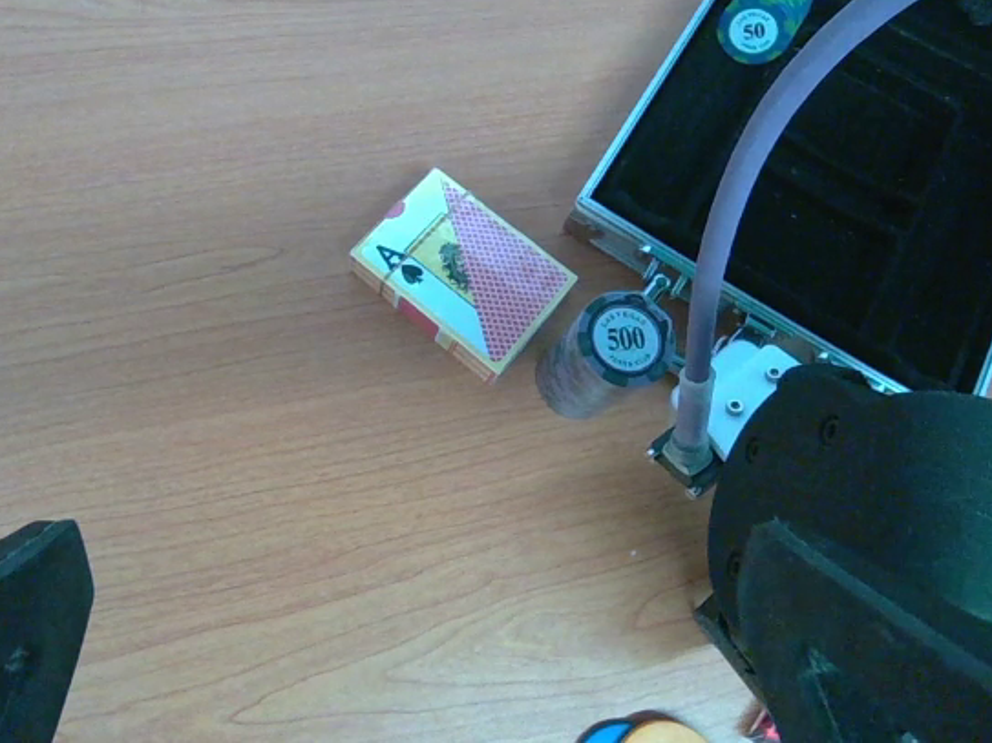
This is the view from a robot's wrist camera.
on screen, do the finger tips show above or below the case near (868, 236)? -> The finger tips appear below the case near (868, 236) in the 2D image.
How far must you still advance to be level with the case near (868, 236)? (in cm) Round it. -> Something like 28 cm.
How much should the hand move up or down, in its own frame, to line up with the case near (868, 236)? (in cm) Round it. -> Move 5 cm down.
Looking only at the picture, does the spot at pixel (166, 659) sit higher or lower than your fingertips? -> In the picture, the spot at pixel (166, 659) appears lower than the fingertips.
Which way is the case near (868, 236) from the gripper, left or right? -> It's right for the case near (868, 236).
